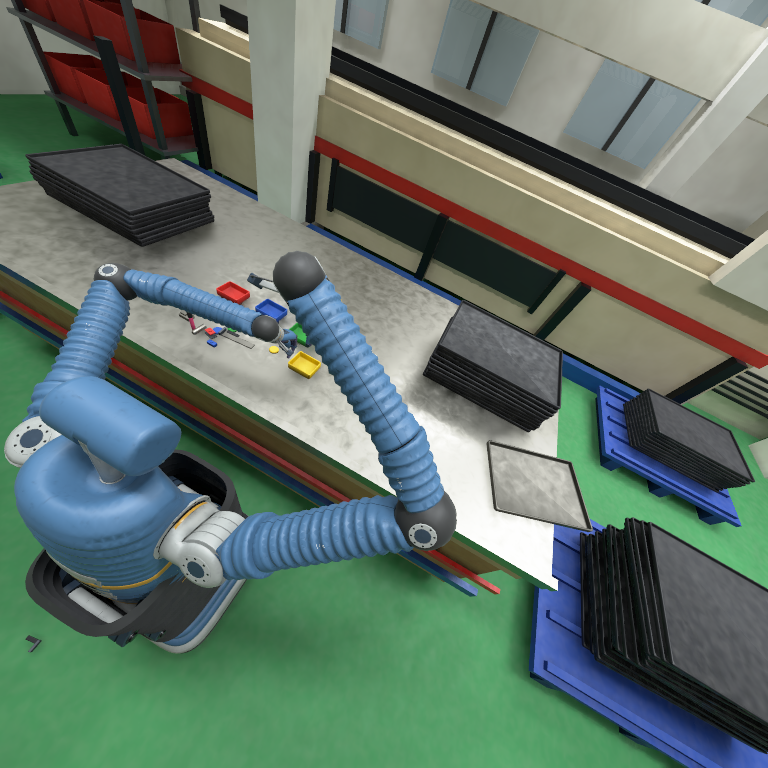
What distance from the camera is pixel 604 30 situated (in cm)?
252.0

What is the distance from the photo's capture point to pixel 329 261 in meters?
1.978

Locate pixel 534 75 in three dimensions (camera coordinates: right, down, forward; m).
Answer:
(1.835, -3.762, 3.595)

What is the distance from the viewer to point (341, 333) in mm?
467

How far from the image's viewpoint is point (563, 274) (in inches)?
109.47

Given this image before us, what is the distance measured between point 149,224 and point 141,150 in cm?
168.2

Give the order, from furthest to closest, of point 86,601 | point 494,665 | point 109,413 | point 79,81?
point 79,81
point 494,665
point 86,601
point 109,413

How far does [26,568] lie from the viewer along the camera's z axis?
1.324m

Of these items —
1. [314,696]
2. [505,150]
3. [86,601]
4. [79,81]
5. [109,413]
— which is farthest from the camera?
[79,81]

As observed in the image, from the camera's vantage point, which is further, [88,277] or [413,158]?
[413,158]

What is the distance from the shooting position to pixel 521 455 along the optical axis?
140.8cm

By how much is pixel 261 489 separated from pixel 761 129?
6.038 m

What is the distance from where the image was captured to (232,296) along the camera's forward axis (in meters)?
1.537

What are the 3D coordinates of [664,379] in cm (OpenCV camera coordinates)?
(291.4, -4.7, 306.4)

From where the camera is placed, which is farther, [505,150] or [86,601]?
[505,150]

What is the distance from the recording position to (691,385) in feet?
9.612

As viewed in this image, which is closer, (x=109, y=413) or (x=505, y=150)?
(x=109, y=413)

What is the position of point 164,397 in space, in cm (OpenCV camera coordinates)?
(-117.9, 7.3, 158.4)

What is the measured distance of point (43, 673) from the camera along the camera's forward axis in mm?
1165

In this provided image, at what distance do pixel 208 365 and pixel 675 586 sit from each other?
238.2 cm

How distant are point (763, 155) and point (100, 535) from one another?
6.156m

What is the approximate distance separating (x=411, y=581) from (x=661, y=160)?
4385mm

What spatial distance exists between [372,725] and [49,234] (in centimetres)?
278.4
